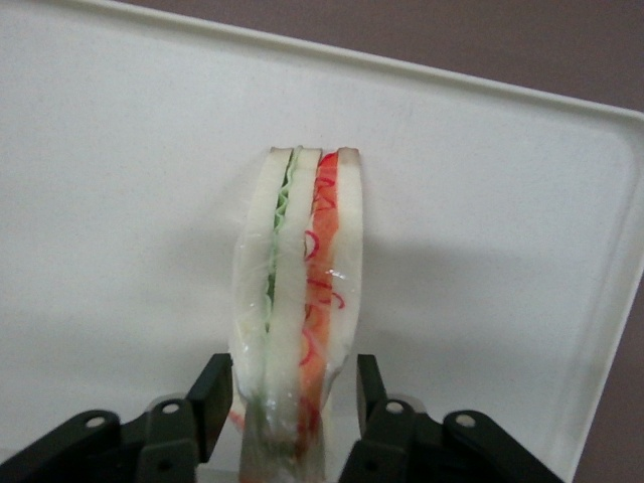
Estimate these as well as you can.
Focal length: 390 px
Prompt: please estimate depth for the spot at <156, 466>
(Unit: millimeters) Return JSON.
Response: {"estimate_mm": 85}

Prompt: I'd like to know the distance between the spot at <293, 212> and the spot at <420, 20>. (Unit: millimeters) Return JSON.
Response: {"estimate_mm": 120}

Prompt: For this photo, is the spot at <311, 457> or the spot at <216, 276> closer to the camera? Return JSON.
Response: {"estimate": "spot at <311, 457>"}

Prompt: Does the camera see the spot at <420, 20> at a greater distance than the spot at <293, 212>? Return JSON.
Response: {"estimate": true}

